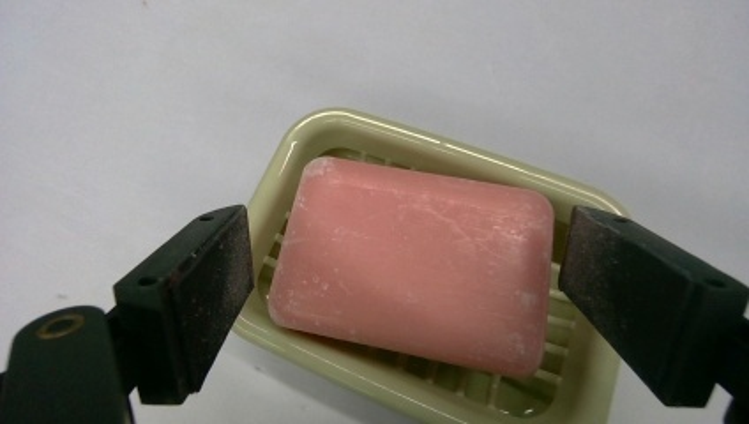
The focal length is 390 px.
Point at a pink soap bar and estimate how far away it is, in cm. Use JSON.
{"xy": [414, 265], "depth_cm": 10.6}
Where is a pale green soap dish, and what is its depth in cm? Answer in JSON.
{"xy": [438, 393], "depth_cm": 11.0}
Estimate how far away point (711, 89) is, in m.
0.165
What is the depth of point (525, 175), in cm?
12.6
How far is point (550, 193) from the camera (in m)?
0.125
